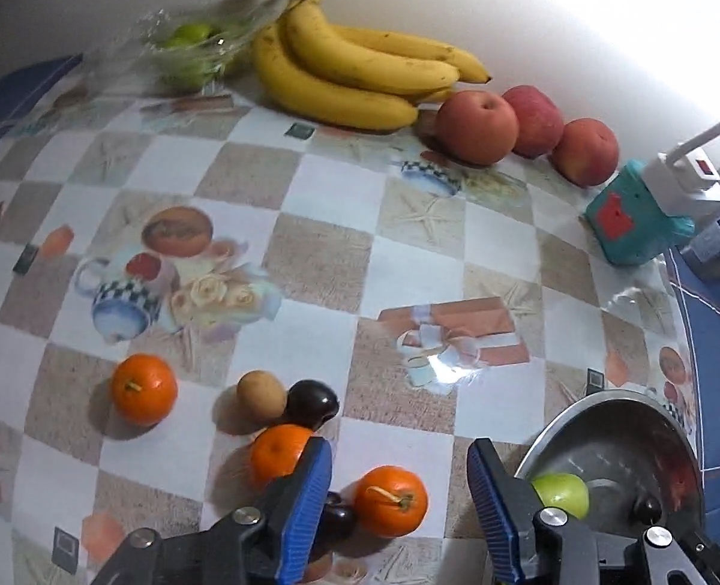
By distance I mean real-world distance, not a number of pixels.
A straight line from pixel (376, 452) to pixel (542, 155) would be 14.4 inches long.
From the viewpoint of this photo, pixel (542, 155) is 14.4 inches away.
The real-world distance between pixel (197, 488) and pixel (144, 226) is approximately 6.8 inches.
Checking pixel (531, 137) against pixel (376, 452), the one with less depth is pixel (376, 452).
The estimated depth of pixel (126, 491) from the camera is 5.8 inches.
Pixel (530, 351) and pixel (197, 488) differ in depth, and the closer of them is pixel (197, 488).
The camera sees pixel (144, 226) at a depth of 8.8 inches.
